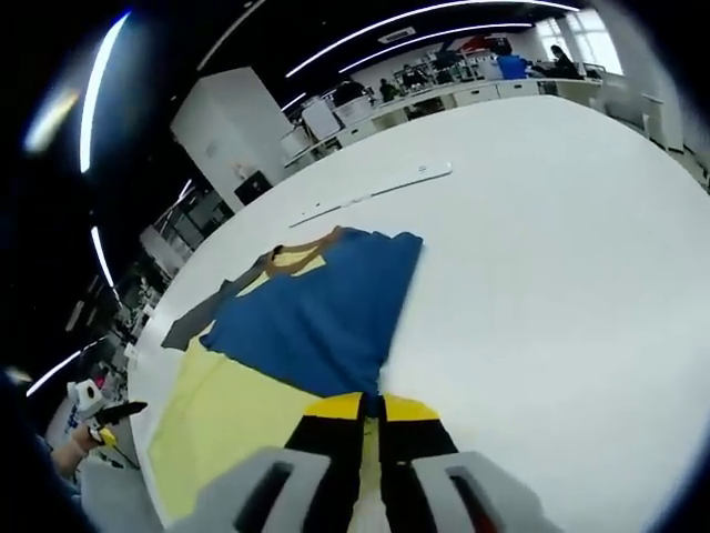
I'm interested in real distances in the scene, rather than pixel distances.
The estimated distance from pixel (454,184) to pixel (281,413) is 11.2 inches.
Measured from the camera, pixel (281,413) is 5.4 inches away.
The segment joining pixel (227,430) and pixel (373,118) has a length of 85.7 inches.
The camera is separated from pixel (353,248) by 9.1 inches.
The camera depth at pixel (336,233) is 10.9 inches.
